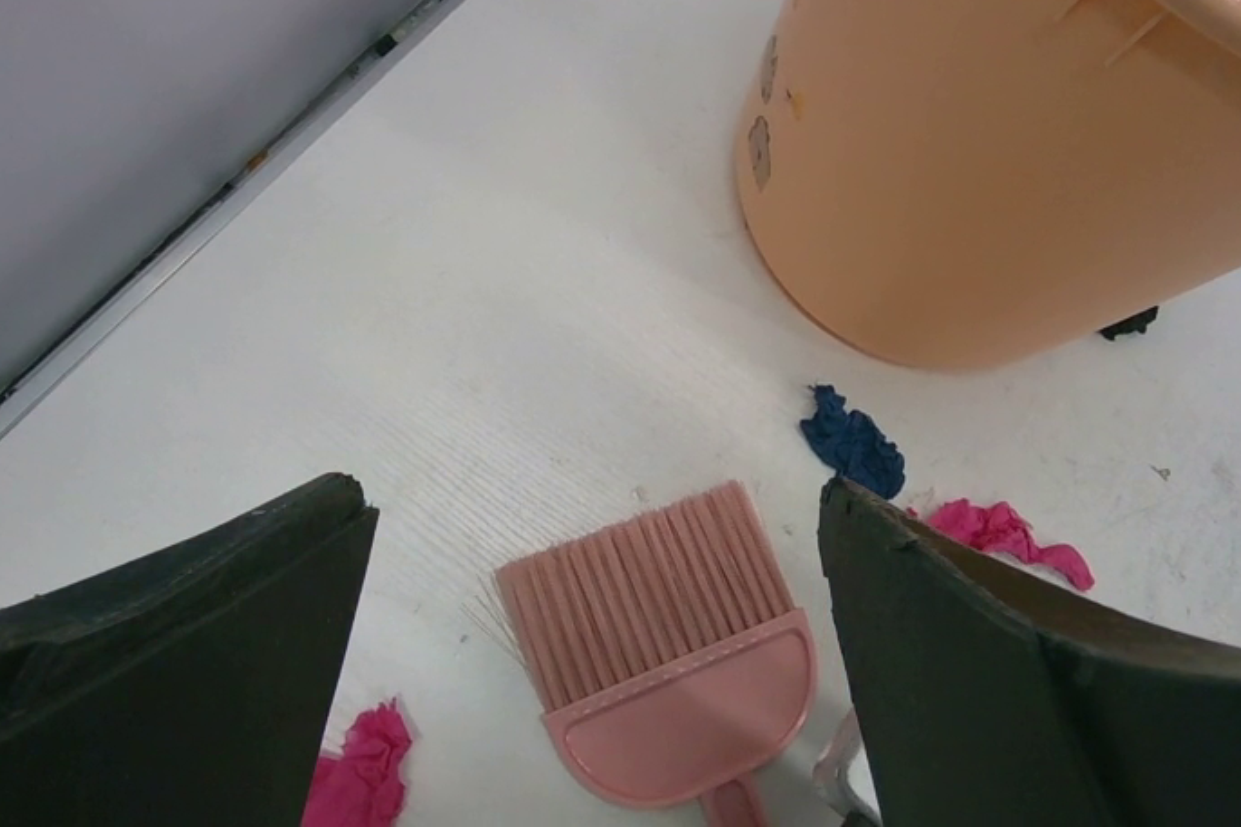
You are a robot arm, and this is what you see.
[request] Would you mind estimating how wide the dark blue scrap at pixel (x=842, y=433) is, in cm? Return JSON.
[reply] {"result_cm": 2.9}
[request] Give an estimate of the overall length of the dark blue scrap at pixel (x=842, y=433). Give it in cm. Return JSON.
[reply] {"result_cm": 5.4}
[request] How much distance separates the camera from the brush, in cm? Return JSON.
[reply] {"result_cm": 34.1}
